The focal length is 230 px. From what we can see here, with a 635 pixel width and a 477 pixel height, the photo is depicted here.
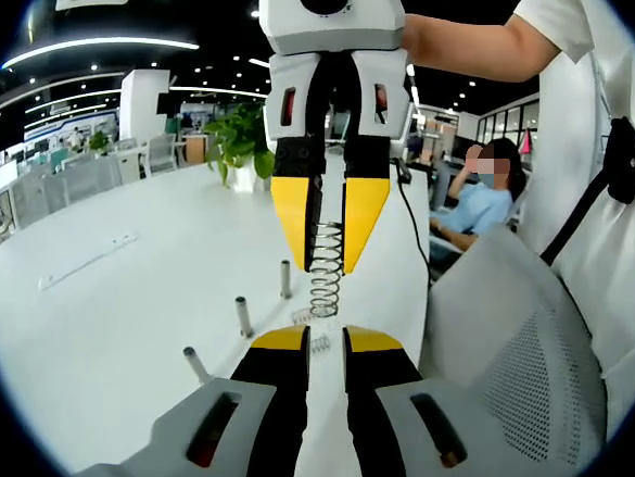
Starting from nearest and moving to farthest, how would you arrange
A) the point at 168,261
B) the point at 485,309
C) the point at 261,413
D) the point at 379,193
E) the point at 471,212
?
1. the point at 261,413
2. the point at 379,193
3. the point at 485,309
4. the point at 168,261
5. the point at 471,212

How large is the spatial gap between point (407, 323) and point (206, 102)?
265.19 inches

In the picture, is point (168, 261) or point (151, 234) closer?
point (168, 261)

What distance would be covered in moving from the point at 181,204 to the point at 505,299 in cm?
75.1

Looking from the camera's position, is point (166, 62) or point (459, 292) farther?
point (166, 62)

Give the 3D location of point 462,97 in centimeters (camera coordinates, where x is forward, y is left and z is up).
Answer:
(426.7, -378.8, 364.0)

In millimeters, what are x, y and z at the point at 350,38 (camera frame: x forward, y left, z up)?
(85, -16, 104)

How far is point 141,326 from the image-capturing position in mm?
220

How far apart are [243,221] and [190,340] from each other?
1.134ft

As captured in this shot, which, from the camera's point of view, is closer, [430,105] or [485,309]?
[485,309]

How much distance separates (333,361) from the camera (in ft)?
0.758

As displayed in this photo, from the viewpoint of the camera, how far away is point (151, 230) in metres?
0.436

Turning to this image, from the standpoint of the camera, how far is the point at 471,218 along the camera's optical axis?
88.4 centimetres

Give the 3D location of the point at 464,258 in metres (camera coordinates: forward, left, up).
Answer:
(0.304, -0.226, -0.032)

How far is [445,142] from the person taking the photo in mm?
4257

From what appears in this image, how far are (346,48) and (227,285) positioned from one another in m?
0.327

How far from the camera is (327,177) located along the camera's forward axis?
1.003 metres

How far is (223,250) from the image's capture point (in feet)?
1.336

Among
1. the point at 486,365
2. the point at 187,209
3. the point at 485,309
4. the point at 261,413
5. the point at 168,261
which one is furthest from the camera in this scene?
the point at 187,209

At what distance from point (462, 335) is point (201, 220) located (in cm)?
57.2

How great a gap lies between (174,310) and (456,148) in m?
3.641

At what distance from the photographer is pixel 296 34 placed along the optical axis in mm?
84

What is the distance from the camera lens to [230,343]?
23.5 centimetres
